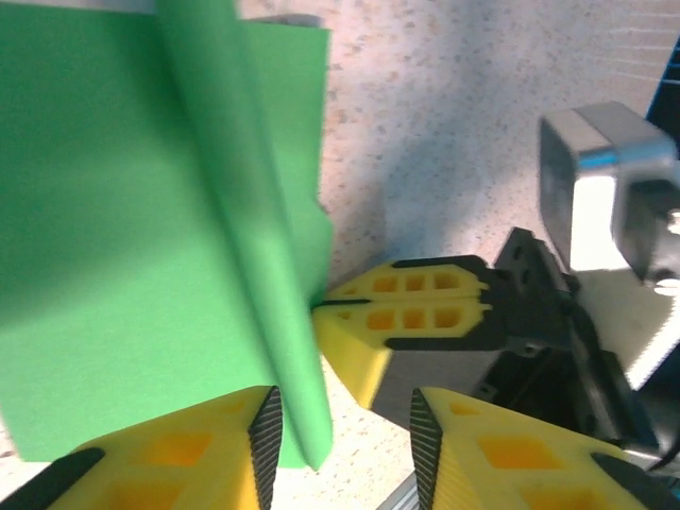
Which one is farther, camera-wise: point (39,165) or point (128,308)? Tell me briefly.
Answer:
Of point (39,165) and point (128,308), the more remote from the camera is point (128,308).
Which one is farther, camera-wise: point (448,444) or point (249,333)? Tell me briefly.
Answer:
Of point (448,444) and point (249,333), the more remote from the camera is point (249,333).
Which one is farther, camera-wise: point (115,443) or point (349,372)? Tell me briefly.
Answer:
Of point (115,443) and point (349,372), the more remote from the camera is point (349,372).
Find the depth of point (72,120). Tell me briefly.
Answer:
The depth of point (72,120) is 8 centimeters.
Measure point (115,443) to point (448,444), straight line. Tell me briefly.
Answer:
A string stretched from point (115,443) to point (448,444) would measure 5 centimeters.
